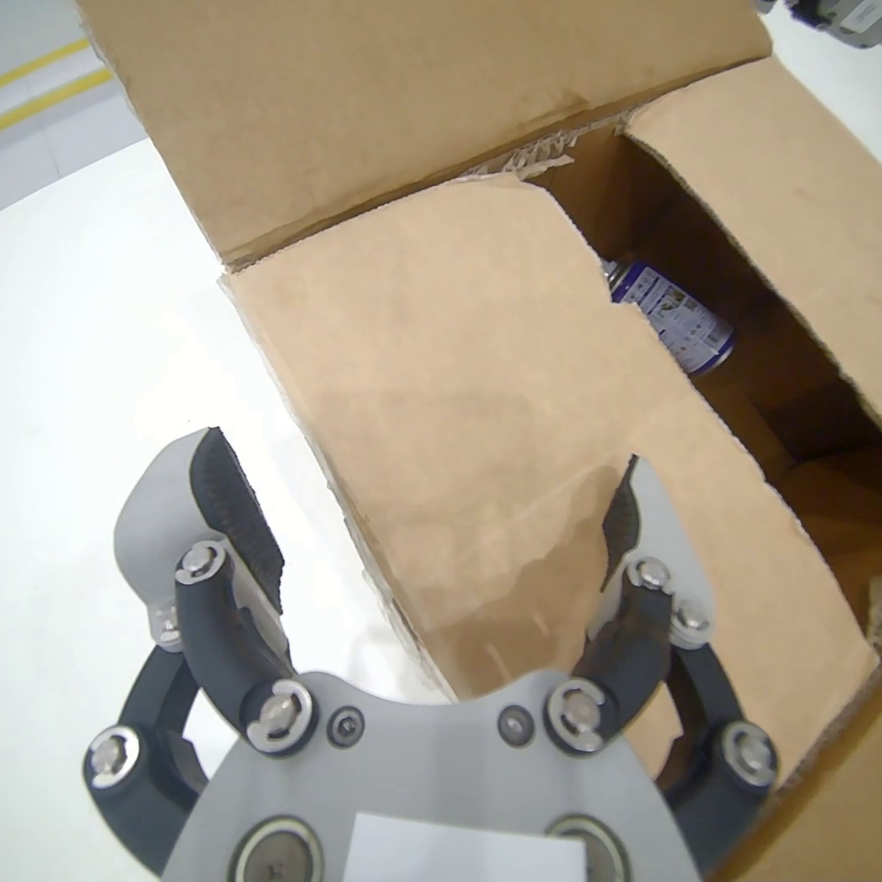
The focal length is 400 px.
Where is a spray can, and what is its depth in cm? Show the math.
Location: (676, 324)
Edge pixels: (619, 262), (721, 362)
Size in the image = √((721 − 619)² + (362 − 262)²) = 143 px
Actual size ≈ 10.7 cm
Distance from the camera = focal length × actual size / size in the image = 400 × 10.7 / 143 = 29.9 cm
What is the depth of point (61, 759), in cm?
21.6
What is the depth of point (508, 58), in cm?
14.9
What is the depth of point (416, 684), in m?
0.248
